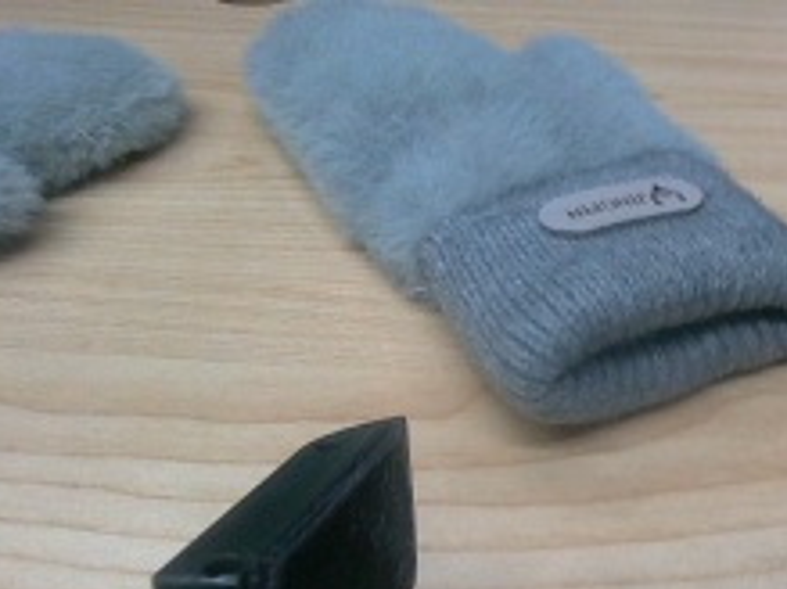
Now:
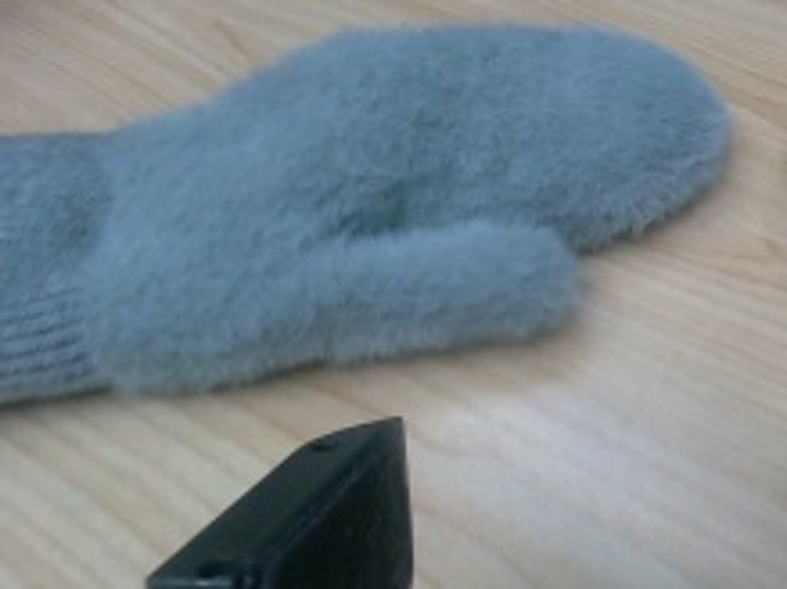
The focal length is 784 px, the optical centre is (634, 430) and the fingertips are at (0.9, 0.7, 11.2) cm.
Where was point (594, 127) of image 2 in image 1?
[26, 79]
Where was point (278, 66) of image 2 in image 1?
out of view
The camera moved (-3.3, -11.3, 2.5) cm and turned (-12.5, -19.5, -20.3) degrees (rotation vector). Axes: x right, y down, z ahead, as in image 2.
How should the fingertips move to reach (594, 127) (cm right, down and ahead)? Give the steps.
In image 1: (26, 79)
Lens distortion: small
With the camera's turn undone = (26, 79) rotated by (12.5, 19.5, 20.3) degrees = (490, -220)
Parallax in y = -220 − 127 = -347 px
Pixels from centre = -220 − 430 = -650 px
Depth = (focal length × move down − pixels from centre × move ahead) / parallax = (784 × (-11.3) − (-650) × 2.5) / (-347) = (-8859.2 − (-1625)) / (-347) = -7234.2 / (-347) = 20.8 cm
Right of the camera = (x − centre x) × depth / focal length = (594 − 634) × 20.8 / 784 = -1.1 cm
Down from the camera = (y − centre y) × depth / focal length = (127 − 430) × 20.8 / 784 = -8.0 cm
Offset = (right, down, depth) − fingertips = (-1.1, -8.0, 20.8) − (0.9, 0.7, 11.2) = (-2.0, -8.7, 9.6) cm
Would closing now pinch that exact spot? no
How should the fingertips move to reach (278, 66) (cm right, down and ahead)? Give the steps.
In image 1: out of view, so can't triangulate
Depth ≈ 21.3 cm
Right of the camera ≈ -9.8 cm
Down from the camera ≈ -10.0 cm
Offset = (right, down, depth) − fingertips = (-9.8, -10.0, 21.3) − (0.9, 0.7, 11.2) = (-10.7, -10.7, 10.1) cm
Would closing now pinch that exact spot? no
